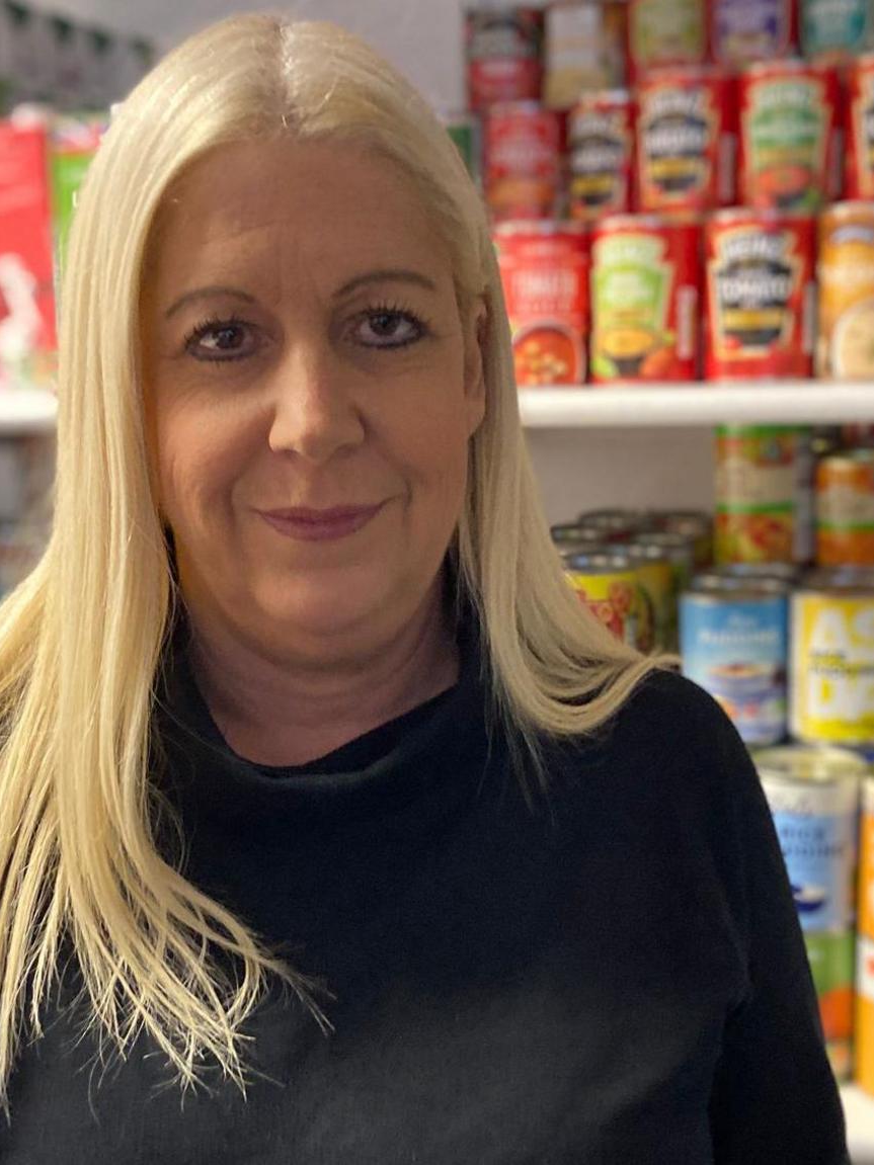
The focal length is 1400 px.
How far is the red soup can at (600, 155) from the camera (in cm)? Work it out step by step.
Opposite edges: (600, 91), (600, 219)
Actual span ≈ 12.2 cm
Apparent span = 219 − 91 = 128 px
Depth = focal length × actual span ÷ apparent span = 1400 × 12.2 ÷ 128 = 133.4 cm
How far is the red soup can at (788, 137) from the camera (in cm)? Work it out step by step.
Opposite edges: (790, 61), (788, 212)
Actual span ≈ 13.4 cm
Apparent span = √((790 − 788)² + (212 − 61)²) = 151 px
Depth = focal length × actual span ÷ apparent span = 1400 × 13.4 ÷ 151 = 124.2 cm
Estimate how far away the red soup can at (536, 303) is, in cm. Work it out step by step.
Opposite edges: (540, 220), (549, 387)
Actual span ≈ 15.2 cm
Apparent span = √((549 − 540)² + (387 − 220)²) = 167 px
Depth = focal length × actual span ÷ apparent span = 1400 × 15.2 ÷ 167 = 127.4 cm
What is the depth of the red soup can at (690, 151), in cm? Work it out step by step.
Opposite edges: (684, 68), (684, 214)
Actual span ≈ 13.3 cm
Apparent span = 214 − 68 = 146 px
Depth = focal length × actual span ÷ apparent span = 1400 × 13.3 ÷ 146 = 127.5 cm
